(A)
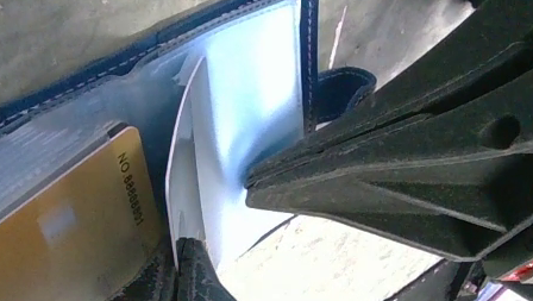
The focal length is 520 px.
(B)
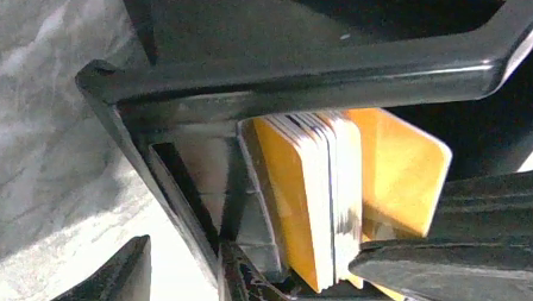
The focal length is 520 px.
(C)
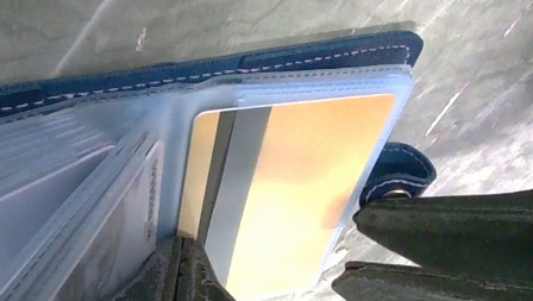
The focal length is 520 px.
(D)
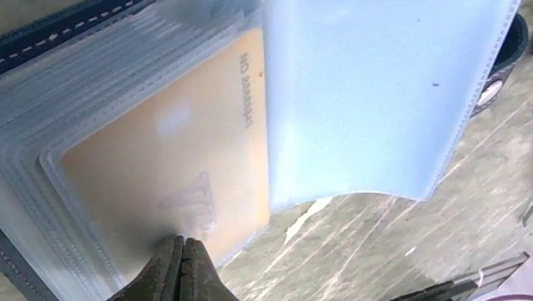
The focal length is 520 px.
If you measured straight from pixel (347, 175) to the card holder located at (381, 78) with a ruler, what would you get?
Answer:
It's about 4.0 centimeters.
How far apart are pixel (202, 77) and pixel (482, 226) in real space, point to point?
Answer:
roughly 42.5 centimeters
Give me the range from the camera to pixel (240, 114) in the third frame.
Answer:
Roughly 12.1 centimeters from the viewpoint.
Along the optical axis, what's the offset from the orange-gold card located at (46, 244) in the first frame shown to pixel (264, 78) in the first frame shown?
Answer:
It's 4.7 centimeters farther away.
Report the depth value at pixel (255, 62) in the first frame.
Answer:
It's about 15.7 centimeters away.
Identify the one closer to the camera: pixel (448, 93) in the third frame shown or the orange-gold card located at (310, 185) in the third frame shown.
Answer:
Pretty sure it's the orange-gold card located at (310, 185) in the third frame shown.
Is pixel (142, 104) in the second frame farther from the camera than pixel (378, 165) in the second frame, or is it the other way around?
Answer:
Pixel (378, 165) in the second frame is deeper.
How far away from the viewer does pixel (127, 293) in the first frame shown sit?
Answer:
Estimated at 9.5 centimeters.
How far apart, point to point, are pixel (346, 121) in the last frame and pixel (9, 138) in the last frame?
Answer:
That's roughly 9.3 centimeters.
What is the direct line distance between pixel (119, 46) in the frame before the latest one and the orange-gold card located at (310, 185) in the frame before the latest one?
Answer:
7.1 centimeters
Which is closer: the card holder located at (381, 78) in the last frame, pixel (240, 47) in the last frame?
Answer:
Pixel (240, 47) in the last frame is nearer.
